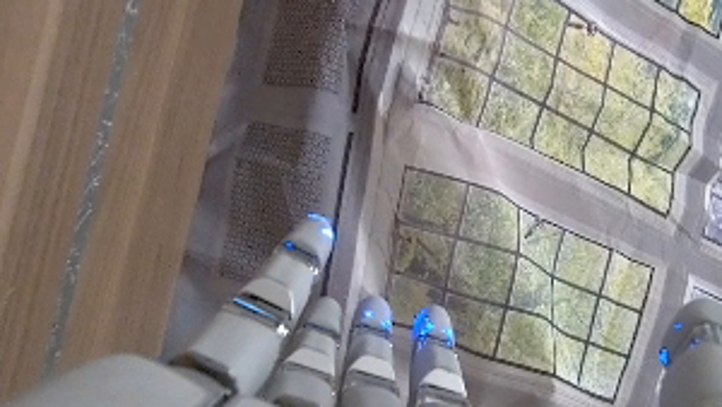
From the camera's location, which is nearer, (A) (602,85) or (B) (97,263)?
(B) (97,263)

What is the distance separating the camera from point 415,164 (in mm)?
591

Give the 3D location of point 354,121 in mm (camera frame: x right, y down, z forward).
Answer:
(-2, -78, 611)

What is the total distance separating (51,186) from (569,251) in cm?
50.4

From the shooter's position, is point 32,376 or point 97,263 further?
point 97,263

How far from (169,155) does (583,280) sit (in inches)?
18.02

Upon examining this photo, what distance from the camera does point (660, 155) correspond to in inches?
25.56

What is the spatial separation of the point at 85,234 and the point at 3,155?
0.105 m

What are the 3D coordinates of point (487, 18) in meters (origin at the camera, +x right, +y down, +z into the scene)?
(0.142, -0.183, 0.614)

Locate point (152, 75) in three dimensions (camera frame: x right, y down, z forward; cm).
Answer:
(-14.8, -8.1, 43.8)

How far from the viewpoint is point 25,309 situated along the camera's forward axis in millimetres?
315

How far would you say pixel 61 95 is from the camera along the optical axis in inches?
12.53

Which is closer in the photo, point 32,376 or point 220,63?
point 32,376

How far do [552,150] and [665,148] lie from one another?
0.166 meters

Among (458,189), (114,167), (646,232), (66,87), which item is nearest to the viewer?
(66,87)

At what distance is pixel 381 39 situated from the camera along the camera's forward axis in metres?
0.612

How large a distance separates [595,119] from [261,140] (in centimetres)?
38.7

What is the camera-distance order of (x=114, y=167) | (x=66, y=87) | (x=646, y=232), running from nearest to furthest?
(x=66, y=87), (x=114, y=167), (x=646, y=232)

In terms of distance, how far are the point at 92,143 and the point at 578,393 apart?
20.53 inches

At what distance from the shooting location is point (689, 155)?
2.161 ft

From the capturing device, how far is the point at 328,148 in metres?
0.608

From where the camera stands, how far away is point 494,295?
0.561 m

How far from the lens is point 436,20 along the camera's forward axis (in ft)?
2.011
